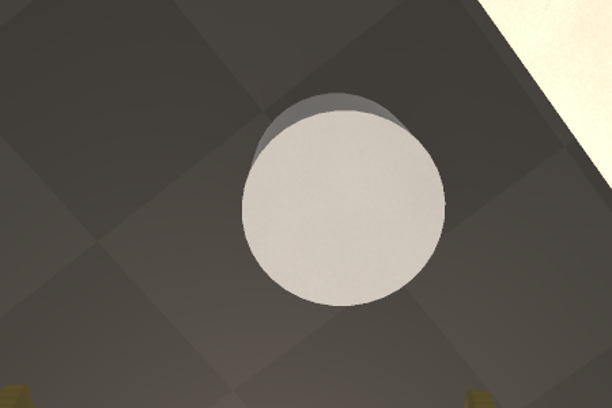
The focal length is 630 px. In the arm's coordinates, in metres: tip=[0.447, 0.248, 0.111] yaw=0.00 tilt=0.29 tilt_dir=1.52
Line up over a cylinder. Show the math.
Cylinder: at (342, 201)
Going straight down, the gripper lands at: (264, 291)
Offset right in the picture ≈ 0.017 m
Offset up in the picture ≈ 0.034 m
Picture right, in the arm's axes = (cos(yaw), sin(yaw)) = (cos(0.00), sin(0.00)) = (1.000, 0.000)
Picture up, in the arm's axes = (-sin(yaw), cos(yaw)) = (0.000, 1.000)
Move = offset right × picture right + offset up × picture up = 0.017 × (1.000, 0.000) + 0.034 × (0.000, 1.000) = (0.017, 0.034) m
New position = tip + move = (0.447, 0.248) + (0.017, 0.034) = (0.464, 0.282) m
Distance to move = √(0.017² + 0.034²) = 0.038 m
Lined up before the move (within 0.02 m)? 0.038 ≥ 0.02, so no
